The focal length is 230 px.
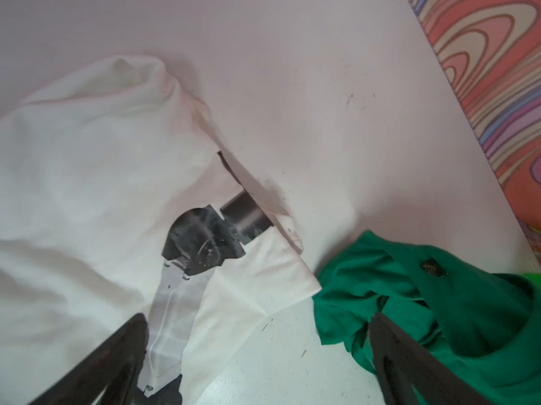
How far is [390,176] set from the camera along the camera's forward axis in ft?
1.173

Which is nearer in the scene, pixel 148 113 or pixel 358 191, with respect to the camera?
pixel 148 113

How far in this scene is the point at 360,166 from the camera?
1.076 feet

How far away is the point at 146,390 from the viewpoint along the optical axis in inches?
6.84

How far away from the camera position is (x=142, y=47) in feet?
0.648

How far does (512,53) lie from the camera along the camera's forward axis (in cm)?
38.3

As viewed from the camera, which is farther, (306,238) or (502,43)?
(502,43)

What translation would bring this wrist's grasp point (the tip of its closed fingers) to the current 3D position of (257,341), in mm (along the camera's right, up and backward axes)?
(-9, -98, -165)

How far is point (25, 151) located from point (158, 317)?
0.459 ft

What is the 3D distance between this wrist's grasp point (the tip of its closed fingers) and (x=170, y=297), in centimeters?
11.8

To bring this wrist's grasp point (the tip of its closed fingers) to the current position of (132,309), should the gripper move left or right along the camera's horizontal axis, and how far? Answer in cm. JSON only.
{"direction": "left", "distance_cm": 10.0}

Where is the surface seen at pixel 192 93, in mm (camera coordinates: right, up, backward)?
(-77, 101, -219)

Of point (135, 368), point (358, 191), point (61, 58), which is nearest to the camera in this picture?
point (135, 368)

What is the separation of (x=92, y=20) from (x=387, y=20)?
1.250 feet

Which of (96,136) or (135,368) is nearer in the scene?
(135,368)

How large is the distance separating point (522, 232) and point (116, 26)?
0.857 meters

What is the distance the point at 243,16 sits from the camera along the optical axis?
242mm

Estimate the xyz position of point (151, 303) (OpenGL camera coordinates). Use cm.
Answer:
(-9.5, -7.5, -17.6)

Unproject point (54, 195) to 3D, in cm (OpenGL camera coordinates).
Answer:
(-14.7, 0.4, -14.6)

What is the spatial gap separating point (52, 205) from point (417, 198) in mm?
458

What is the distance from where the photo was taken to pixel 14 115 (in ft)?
0.419

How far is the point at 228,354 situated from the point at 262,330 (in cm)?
6.5

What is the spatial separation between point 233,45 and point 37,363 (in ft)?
0.953

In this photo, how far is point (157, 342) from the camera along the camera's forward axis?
178 millimetres

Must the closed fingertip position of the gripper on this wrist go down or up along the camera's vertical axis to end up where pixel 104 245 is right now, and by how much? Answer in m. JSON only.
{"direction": "up", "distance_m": 0.020}

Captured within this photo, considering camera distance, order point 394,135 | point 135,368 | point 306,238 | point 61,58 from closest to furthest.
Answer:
1. point 135,368
2. point 61,58
3. point 306,238
4. point 394,135

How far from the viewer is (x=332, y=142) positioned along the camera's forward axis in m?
0.303
